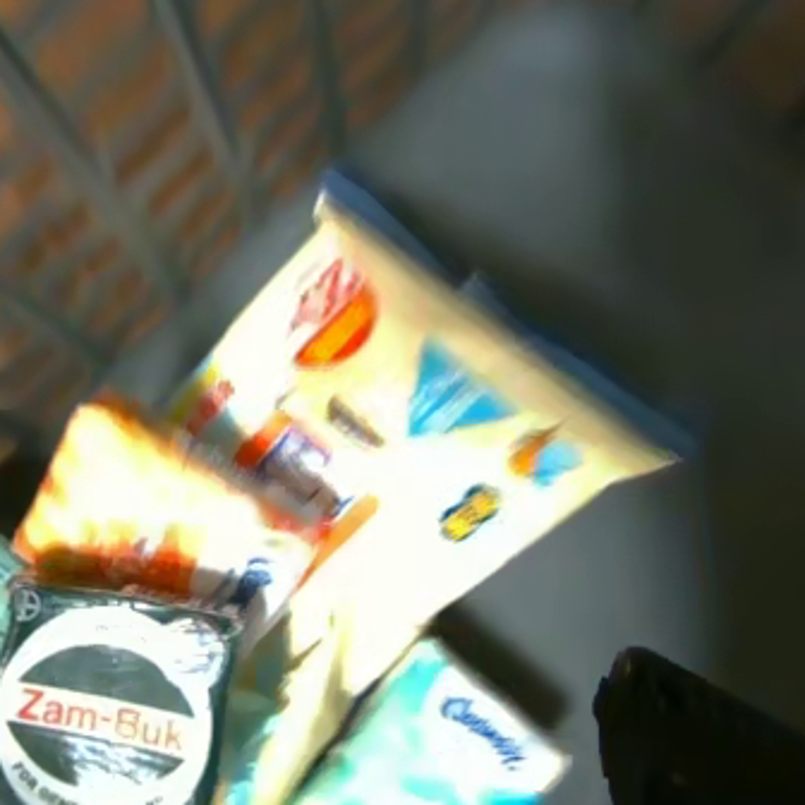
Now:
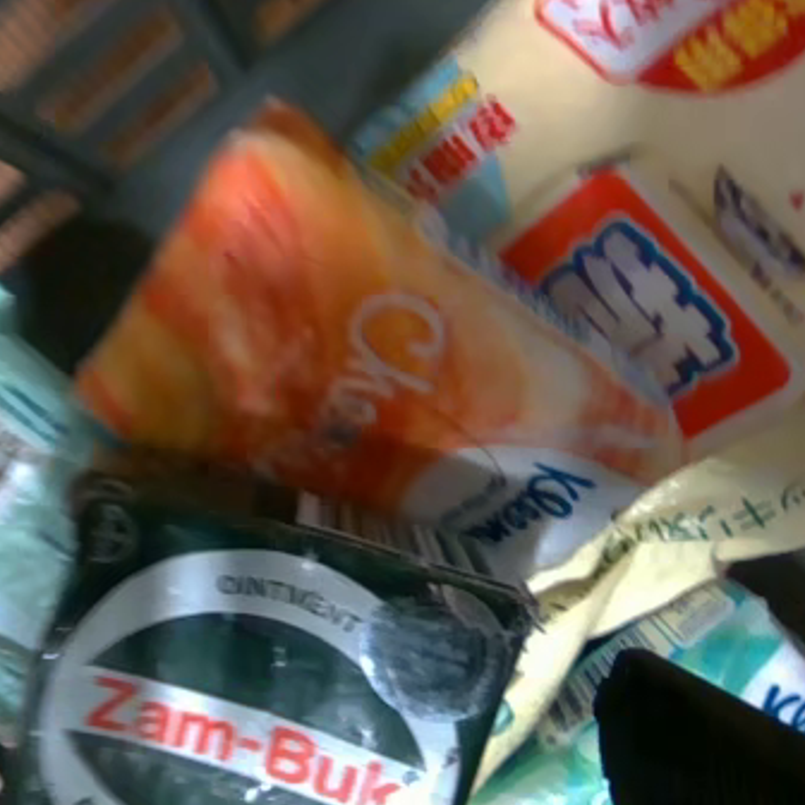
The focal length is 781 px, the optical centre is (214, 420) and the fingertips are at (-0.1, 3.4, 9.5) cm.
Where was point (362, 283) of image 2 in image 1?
[144, 473]
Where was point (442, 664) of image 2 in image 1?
[197, 658]
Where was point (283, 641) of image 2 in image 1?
[118, 656]
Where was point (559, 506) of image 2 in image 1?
[265, 578]
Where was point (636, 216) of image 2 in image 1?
[298, 426]
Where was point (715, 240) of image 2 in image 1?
[334, 434]
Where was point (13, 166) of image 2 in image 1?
out of view
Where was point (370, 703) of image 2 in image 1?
[165, 685]
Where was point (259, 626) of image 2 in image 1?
[106, 650]
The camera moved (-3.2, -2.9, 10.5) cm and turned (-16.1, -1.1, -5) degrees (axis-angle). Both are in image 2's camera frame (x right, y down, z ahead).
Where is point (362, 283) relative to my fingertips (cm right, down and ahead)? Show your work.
Match in image 1: (144, 473)
Lens distortion: small
Without the rotation = (144, 473) rotated by (16.1, 1.1, 5) degrees = (163, 245)
Shift in x = 163 − 362 = -199 px
Pixels from centre = 163 − 214 = -51 px
Depth = (focal length × move right − pixels from centre × move ahead) ÷ shift = (781 × (-3.2) − (-51) × 10.5) ÷ (-199) = (-2499.2 − (-535.5)) ÷ (-199) = -1963.7 ÷ (-199) = 9.9 cm
Right of the camera = (x − centre x) × depth ÷ focal length = (362 − 214) × 9.9 ÷ 781 = 1.9 cm
Down from the camera = (y − centre y) × depth ÷ focal length = (283 − 420) × 9.9 ÷ 781 = -1.7 cm
From the fingertips = (right, down, depth) − fingertips = (1.9, -1.7, 9.9) − (-0.1, 3.4, 9.5) = (2.0, -5.1, 0.4) cm
Between the fingers? no
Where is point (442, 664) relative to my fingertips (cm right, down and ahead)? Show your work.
Match in image 1: (197, 658)
Lens distortion: small
Without the rotation = (197, 658) rotated by (16.1, 1.1, 5) degrees = (202, 430)
Shift in x = 202 − 442 = -240 px
Pixels from centre = 202 − 214 = -12 px
Depth = (focal length × move right − pixels from centre × move ahead) ÷ shift = (781 × (-3.2) − (-12) × 10.5) ÷ (-240) = (-2499.2 − (-126)) ÷ (-240) = -2373.2 ÷ (-240) = 9.9 cm
Right of the camera = (x − centre x) × depth ÷ focal length = (442 − 214) × 9.9 ÷ 781 = 2.9 cm
Down from the camera = (y − centre y) × depth ÷ focal length = (664 − 420) × 9.9 ÷ 781 = 3.1 cm
From the fingertips = (right, down, depth) − fingertips = (2.9, 3.1, 9.9) − (-0.1, 3.4, 9.5) = (3.0, -0.3, 0.4) cm
Between the fingers? maybe
